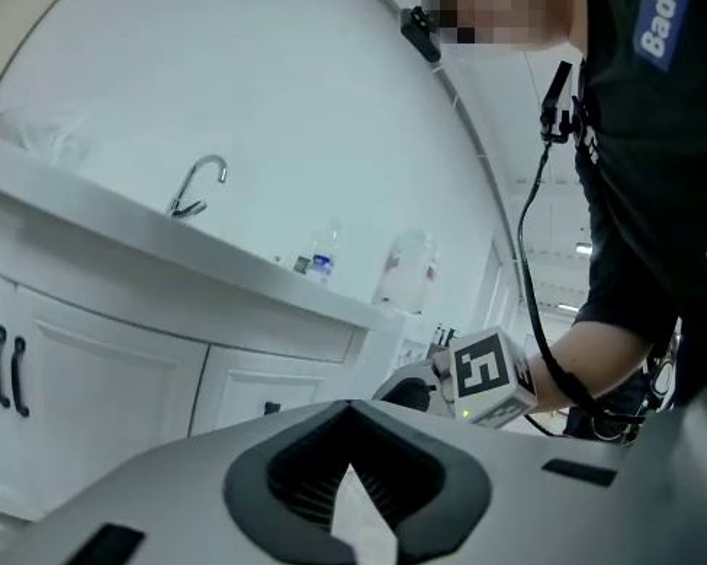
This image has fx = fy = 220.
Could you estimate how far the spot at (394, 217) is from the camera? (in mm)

1250 mm

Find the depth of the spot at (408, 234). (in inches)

47.3 in

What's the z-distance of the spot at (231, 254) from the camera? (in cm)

25.1 cm

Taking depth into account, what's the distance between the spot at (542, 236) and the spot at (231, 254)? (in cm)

432.3 cm

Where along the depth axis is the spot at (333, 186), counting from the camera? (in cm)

93.5 cm

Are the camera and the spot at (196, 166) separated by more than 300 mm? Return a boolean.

true

